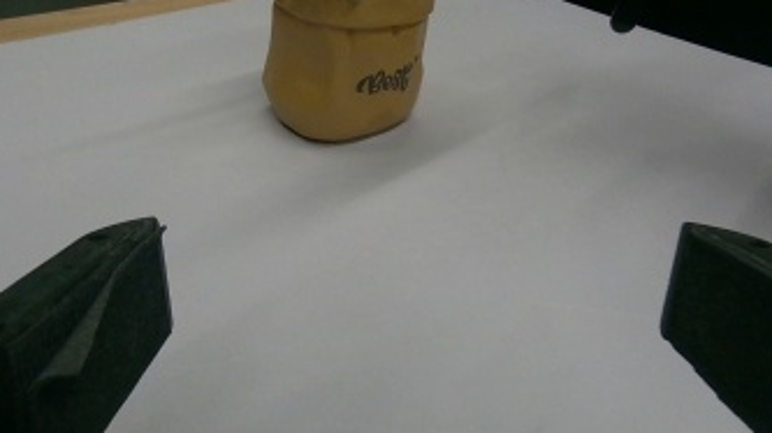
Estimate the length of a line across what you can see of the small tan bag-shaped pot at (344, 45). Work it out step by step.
Real size ≈ 7.5 cm
Edges: (271, 32), (424, 46)
Size in the image = √((424 - 271)² + (46 - 32)²) = 154 px
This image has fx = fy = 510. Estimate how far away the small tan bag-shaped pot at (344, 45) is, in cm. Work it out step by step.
Depth = focal length × real size / size in the image = 510 × 7.5 / 154 = 24.8 cm
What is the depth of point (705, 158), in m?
0.29
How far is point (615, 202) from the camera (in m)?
0.25
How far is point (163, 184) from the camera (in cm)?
22.1
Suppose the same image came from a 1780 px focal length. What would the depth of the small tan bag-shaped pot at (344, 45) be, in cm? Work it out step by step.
Depth = focal length × real size / size in the image = 1780 × 7.5 / 154 = 86.7 cm
